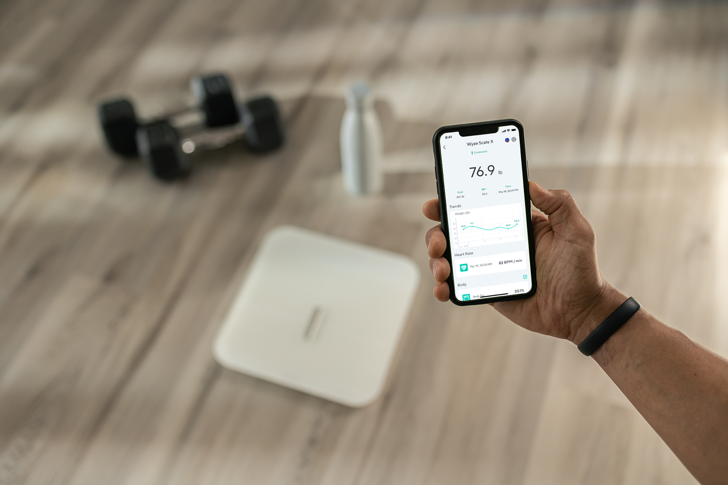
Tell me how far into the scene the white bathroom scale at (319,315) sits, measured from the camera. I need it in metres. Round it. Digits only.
1.3
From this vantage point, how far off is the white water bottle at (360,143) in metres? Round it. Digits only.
1.3
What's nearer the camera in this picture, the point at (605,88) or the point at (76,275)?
point at (76,275)
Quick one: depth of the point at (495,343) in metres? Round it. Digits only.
1.3
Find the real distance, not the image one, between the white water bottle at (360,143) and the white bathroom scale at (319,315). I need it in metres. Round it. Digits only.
0.3
